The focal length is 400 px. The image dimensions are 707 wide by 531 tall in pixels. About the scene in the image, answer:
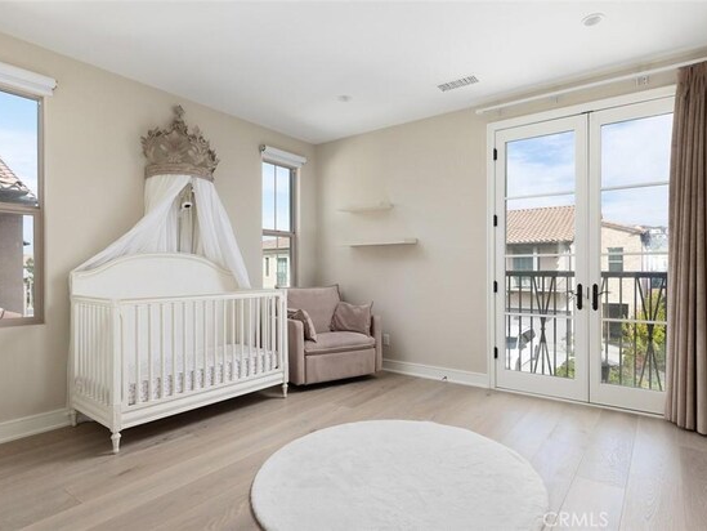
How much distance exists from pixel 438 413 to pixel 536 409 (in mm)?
766

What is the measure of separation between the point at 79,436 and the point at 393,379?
2.52 metres

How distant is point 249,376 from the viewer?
317cm

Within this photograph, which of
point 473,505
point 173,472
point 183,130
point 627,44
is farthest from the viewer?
point 183,130

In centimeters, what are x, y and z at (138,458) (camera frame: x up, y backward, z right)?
(-110, -233, -122)

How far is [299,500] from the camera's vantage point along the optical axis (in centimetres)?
181

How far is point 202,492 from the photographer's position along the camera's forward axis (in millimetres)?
1956

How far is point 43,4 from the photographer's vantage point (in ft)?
7.71

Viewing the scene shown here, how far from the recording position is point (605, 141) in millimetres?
3067

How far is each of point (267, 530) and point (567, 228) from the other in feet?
9.75

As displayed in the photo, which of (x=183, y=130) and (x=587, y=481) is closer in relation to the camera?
(x=587, y=481)

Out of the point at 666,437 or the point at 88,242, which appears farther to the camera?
the point at 88,242

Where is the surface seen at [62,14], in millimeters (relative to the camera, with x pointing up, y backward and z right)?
(1486, -2443, -1724)

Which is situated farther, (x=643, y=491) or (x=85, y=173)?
(x=85, y=173)

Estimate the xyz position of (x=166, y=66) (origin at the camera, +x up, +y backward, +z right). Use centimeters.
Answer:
(148, -304, -138)

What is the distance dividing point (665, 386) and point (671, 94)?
80.7 inches

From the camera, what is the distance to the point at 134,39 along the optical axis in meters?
2.69

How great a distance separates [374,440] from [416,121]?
3055 mm

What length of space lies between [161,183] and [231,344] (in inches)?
56.7

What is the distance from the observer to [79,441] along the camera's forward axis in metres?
2.59

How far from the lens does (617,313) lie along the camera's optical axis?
3.04 m

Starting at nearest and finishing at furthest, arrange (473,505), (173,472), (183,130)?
1. (473,505)
2. (173,472)
3. (183,130)

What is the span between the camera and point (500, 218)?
3574mm
